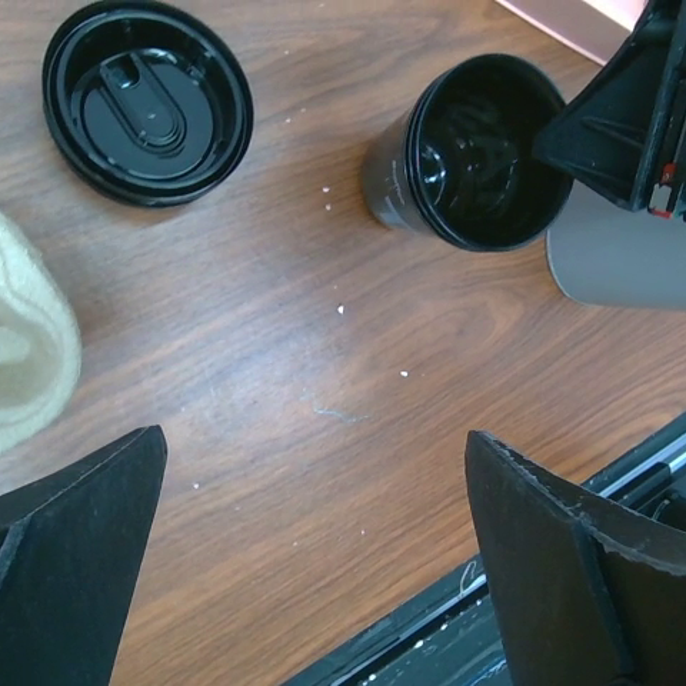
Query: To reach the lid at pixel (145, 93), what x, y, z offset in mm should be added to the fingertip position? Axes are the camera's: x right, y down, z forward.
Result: (-85, -143, 111)
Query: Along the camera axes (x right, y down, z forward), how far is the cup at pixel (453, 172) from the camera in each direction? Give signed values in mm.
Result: (62, -99, 313)
